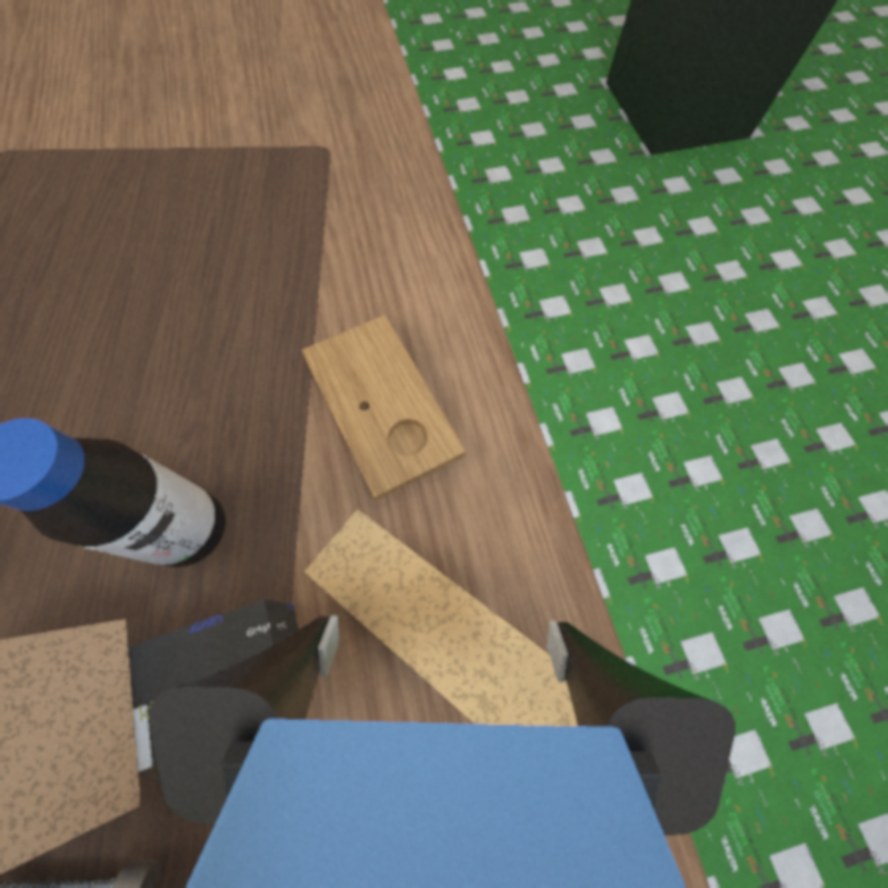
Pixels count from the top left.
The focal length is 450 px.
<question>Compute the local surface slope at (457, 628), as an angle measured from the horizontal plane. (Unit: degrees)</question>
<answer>11°</answer>
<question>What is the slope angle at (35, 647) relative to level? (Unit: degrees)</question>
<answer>56°</answer>
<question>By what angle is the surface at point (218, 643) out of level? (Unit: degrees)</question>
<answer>0°</answer>
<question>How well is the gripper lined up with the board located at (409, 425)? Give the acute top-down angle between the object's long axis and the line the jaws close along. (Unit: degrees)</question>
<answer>61°</answer>
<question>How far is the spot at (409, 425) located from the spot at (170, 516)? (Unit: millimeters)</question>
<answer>138 mm</answer>
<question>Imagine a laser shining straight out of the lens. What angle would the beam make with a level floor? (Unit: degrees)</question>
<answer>68°</answer>
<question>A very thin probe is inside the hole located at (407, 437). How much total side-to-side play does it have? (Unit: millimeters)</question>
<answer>24 mm</answer>
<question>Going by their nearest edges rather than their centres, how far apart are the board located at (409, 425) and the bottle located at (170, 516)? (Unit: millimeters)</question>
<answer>81 mm</answer>
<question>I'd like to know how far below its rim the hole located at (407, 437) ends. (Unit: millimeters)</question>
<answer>8 mm</answer>
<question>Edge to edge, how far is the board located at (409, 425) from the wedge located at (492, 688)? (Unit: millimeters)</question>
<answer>10 mm</answer>
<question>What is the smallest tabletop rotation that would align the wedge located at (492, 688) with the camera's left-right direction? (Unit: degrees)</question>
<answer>37°</answer>
